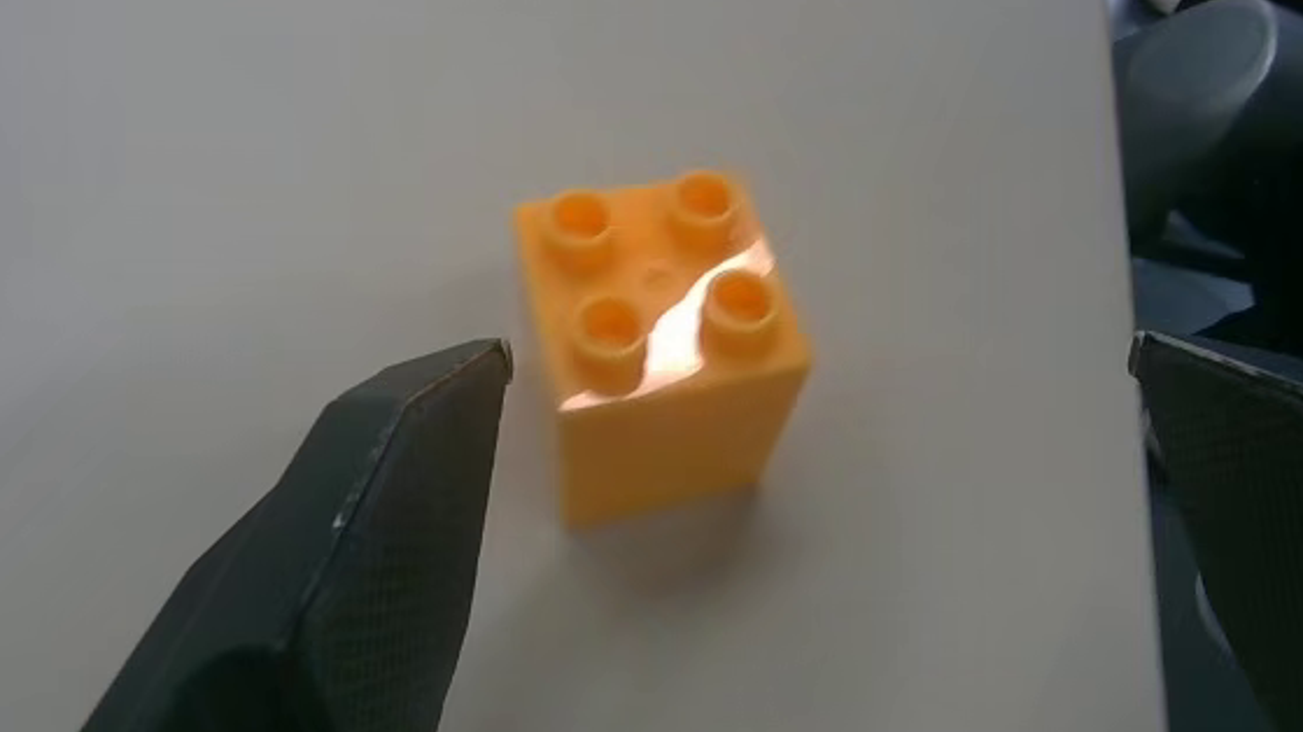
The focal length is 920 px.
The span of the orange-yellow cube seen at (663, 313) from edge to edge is 28 millimeters.
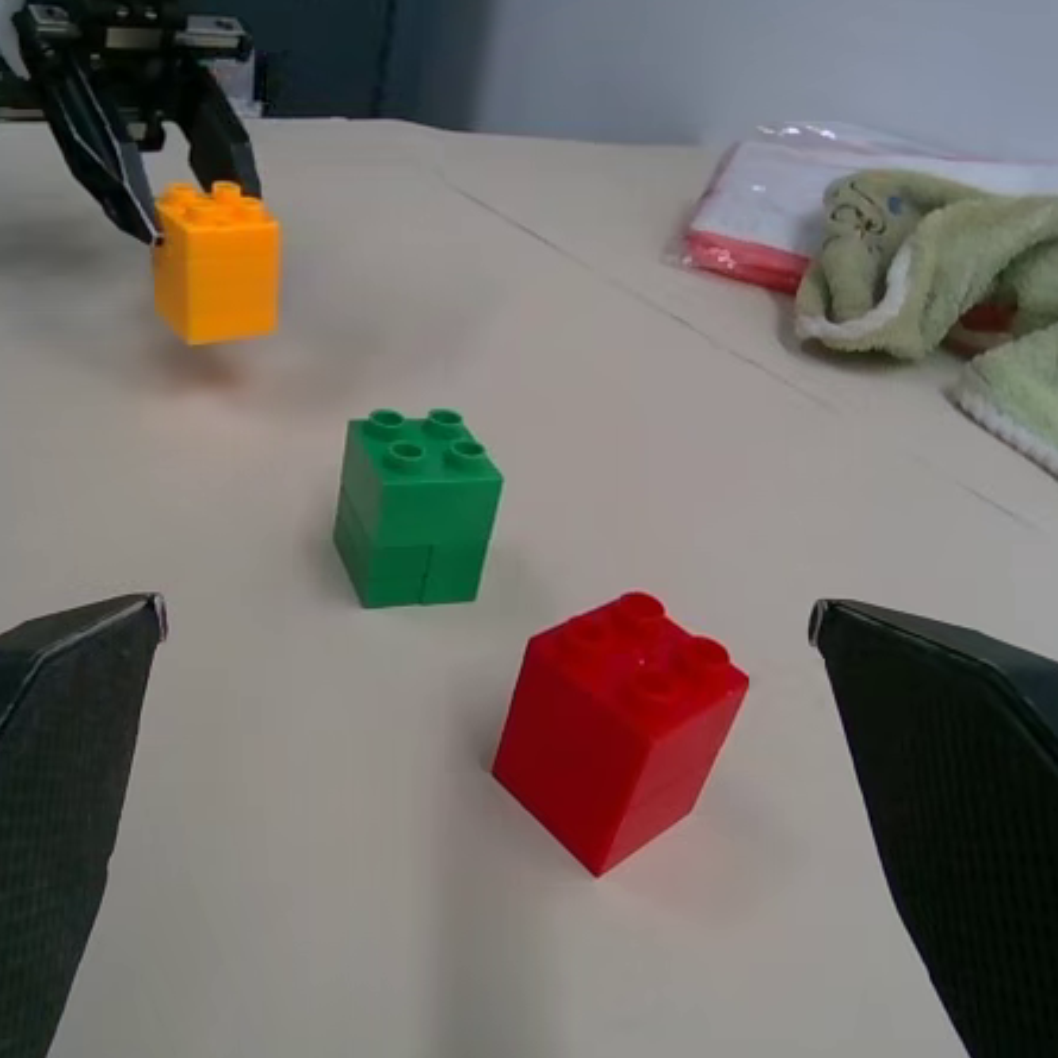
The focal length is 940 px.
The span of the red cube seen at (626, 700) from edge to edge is 48 millimeters.
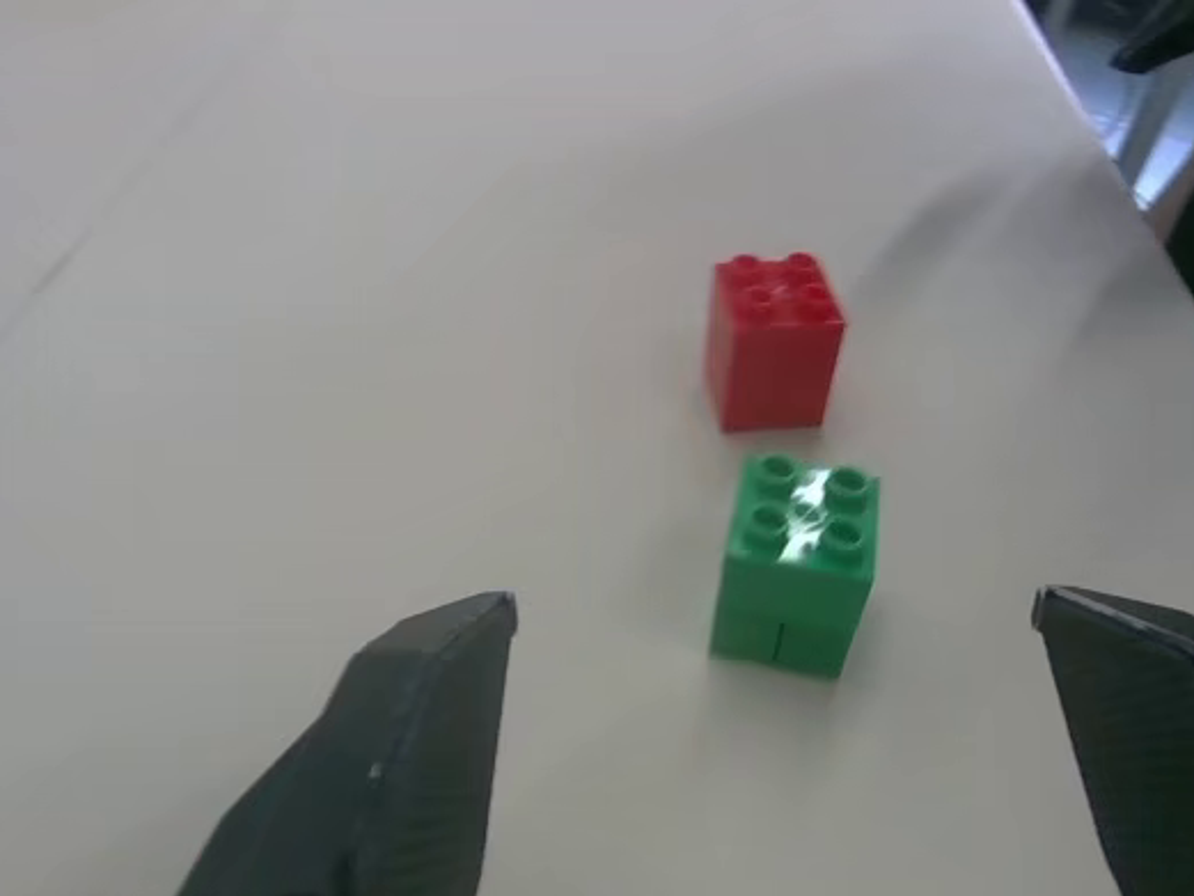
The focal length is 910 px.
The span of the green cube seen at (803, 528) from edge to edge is 28 millimeters.
